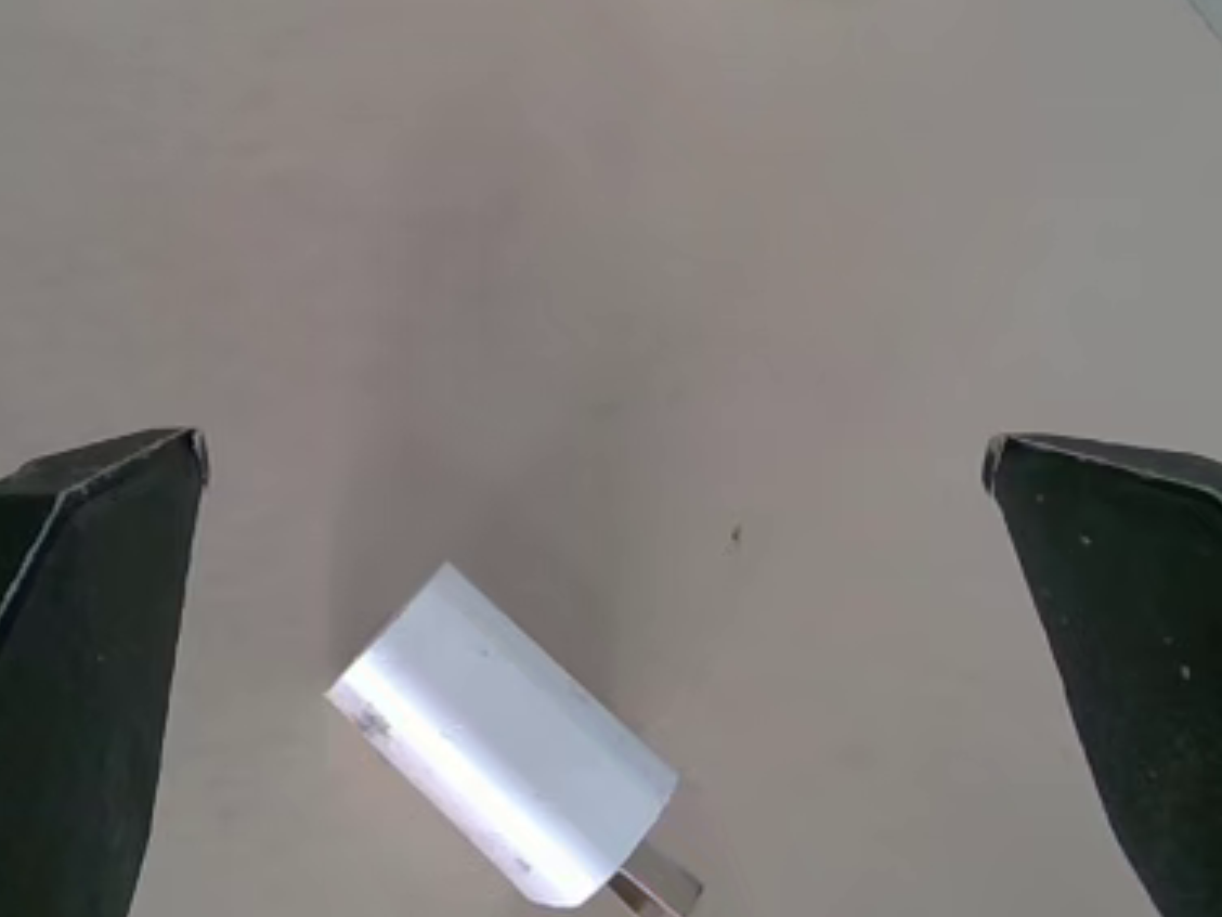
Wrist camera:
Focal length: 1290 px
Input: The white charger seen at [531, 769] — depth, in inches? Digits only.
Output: 7.0
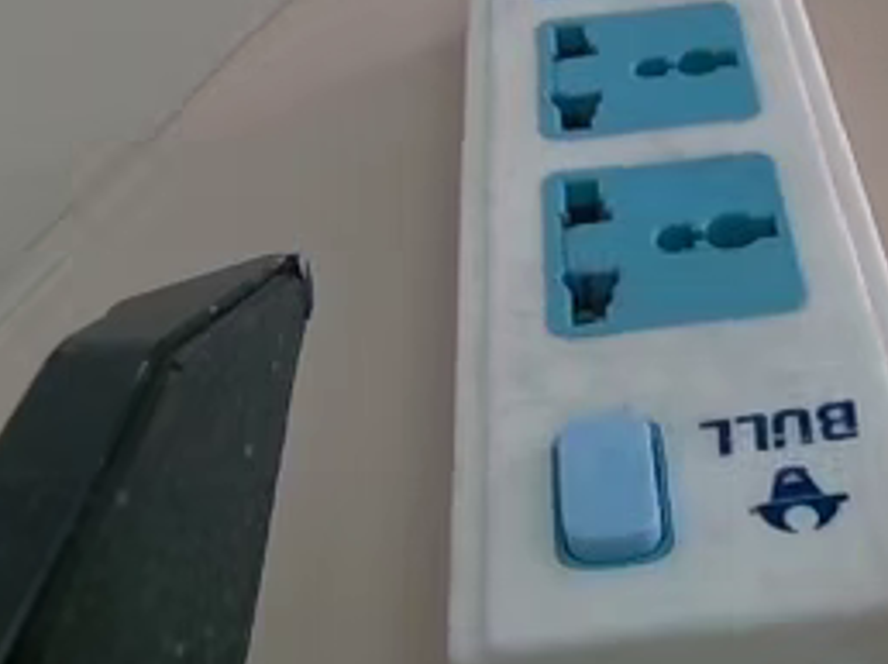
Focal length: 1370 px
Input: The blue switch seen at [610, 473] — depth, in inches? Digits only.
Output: 5.8
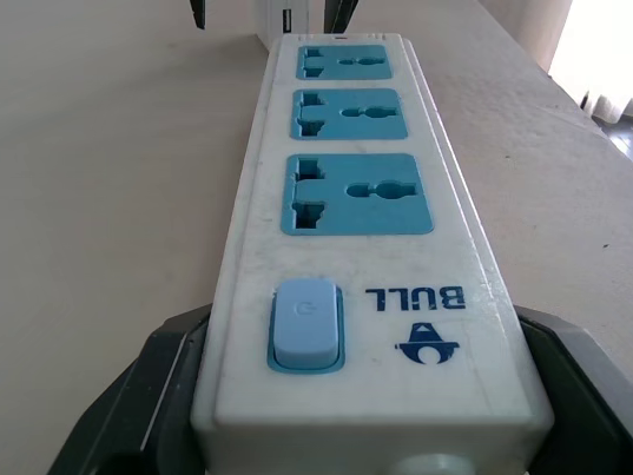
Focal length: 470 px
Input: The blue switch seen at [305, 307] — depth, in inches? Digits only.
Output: 3.2
